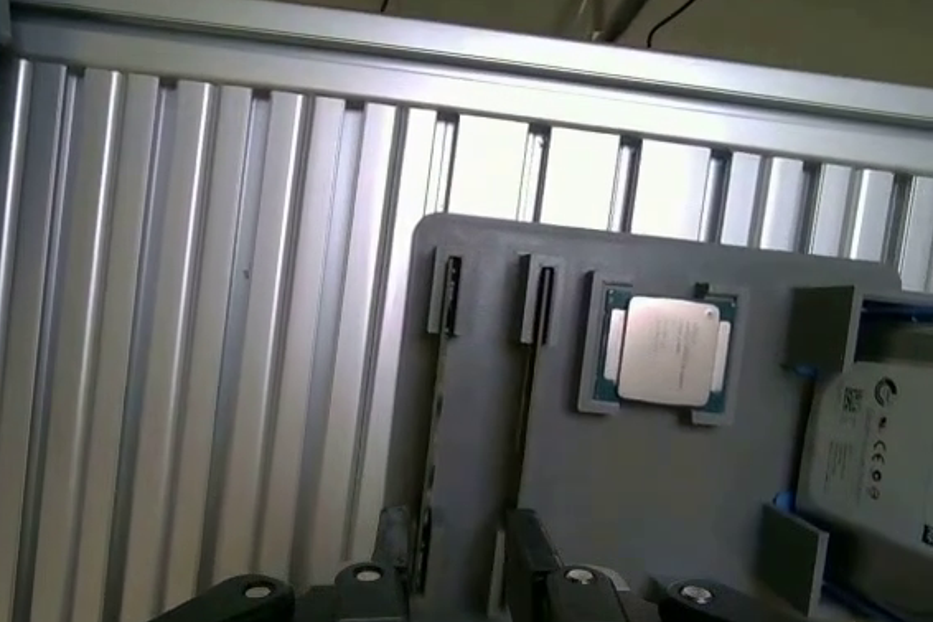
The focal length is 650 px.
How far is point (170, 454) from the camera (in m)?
0.28
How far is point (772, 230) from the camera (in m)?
0.28
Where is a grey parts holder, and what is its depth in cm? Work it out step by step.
Pixel: (643, 490)
Edge pixels: (396, 408), (796, 453)
Apparent span = √((796 − 396)² + (453 − 408)²) = 403 px
Physical span ≈ 17.2 cm
Distance from the camera = focal length × physical span ÷ apparent span = 650 × 17.2 ÷ 403 = 27.7 cm
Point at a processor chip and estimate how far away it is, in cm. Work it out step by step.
Pixel: (668, 350)
Edge pixels: (665, 402), (677, 299)
Apparent span = √((677 − 665)² + (402 − 299)²) = 104 px
Physical span ≈ 4.2 cm
Distance from the camera = focal length × physical span ÷ apparent span = 650 × 4.2 ÷ 104 = 26.2 cm
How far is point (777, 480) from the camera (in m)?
0.28
